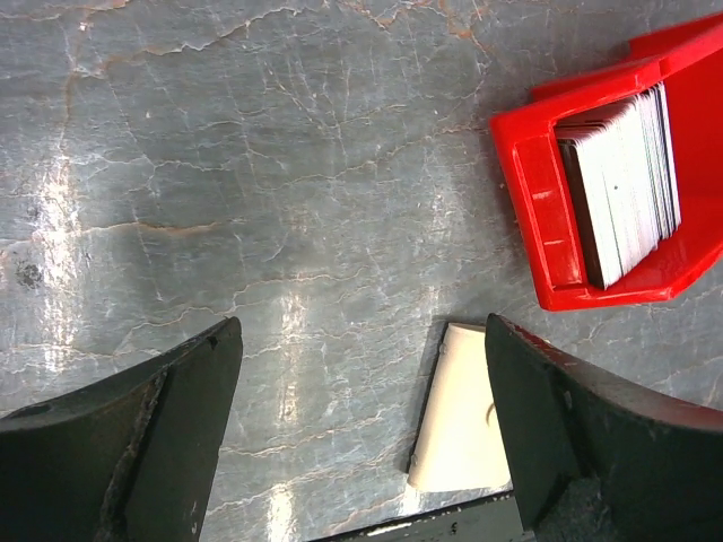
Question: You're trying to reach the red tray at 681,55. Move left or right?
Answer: From what I can see, right.

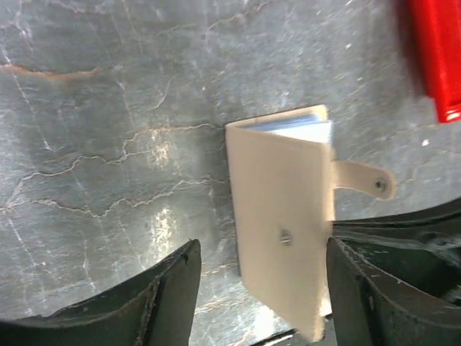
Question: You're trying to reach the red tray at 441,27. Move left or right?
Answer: From what I can see, right.

